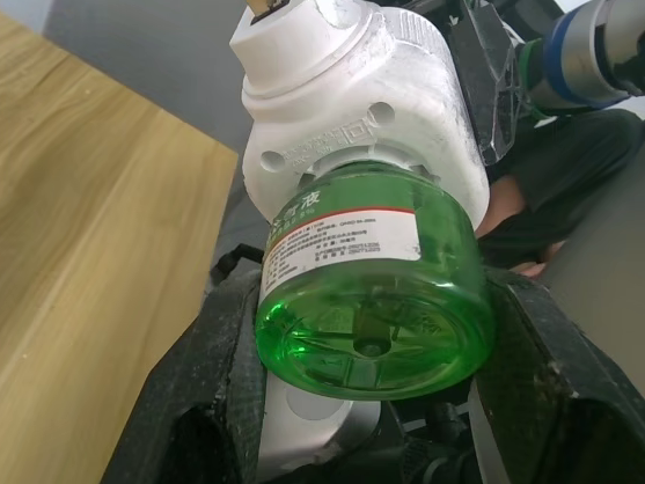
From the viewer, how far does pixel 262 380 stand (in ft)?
0.28

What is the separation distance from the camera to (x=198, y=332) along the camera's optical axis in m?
0.07

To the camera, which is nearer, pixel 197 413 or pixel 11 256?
pixel 197 413

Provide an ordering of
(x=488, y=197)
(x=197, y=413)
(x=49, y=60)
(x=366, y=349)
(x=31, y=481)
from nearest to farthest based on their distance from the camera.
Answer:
(x=197, y=413) < (x=366, y=349) < (x=488, y=197) < (x=31, y=481) < (x=49, y=60)

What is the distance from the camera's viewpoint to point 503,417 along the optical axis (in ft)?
0.25

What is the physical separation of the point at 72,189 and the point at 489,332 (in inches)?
14.73

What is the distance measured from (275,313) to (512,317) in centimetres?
3.8

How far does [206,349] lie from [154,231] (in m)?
0.35

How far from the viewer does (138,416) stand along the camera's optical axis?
0.198ft

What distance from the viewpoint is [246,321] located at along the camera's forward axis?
3.03 inches

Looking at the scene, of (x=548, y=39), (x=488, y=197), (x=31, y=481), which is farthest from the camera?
(x=548, y=39)

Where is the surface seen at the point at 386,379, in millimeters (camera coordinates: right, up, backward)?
(13, -28, -91)

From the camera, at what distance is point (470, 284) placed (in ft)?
0.24

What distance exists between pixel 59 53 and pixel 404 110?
0.51 meters

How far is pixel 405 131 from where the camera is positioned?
3.68 inches

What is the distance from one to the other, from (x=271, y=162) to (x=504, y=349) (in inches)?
2.42

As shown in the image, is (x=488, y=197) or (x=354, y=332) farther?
(x=488, y=197)

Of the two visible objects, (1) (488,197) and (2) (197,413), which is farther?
(1) (488,197)

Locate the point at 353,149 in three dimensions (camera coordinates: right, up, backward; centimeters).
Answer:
(0.7, 2.0, -9.7)

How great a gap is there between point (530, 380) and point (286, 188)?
64 millimetres

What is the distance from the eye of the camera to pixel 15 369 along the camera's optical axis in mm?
258

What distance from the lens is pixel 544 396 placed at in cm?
6.3

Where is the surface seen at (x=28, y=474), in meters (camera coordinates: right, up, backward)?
(-0.150, -0.119, -0.230)
